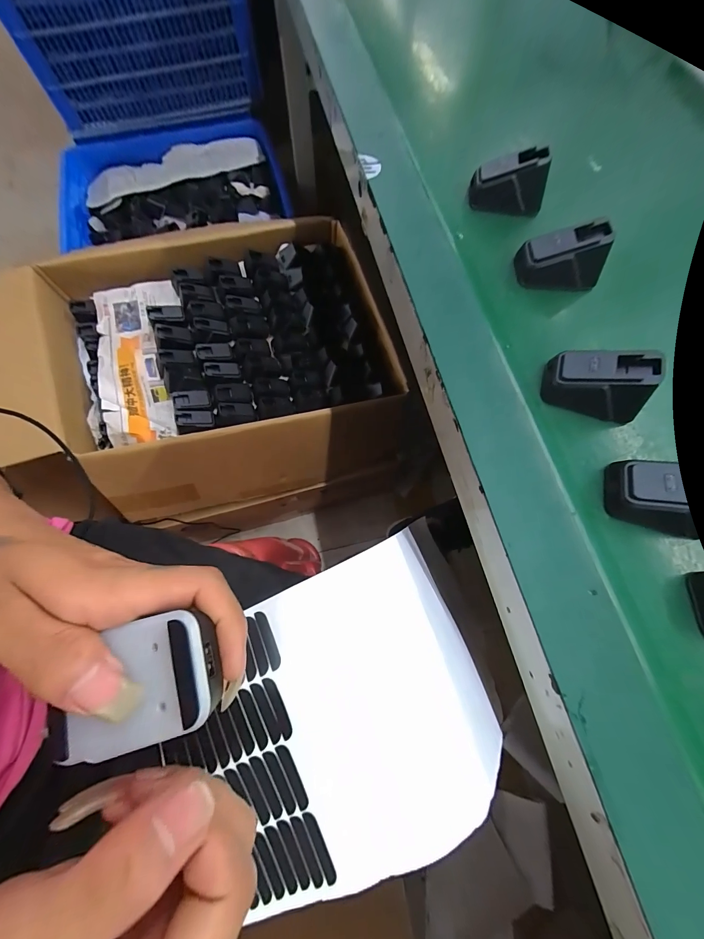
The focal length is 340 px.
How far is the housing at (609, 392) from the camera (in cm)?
24.7
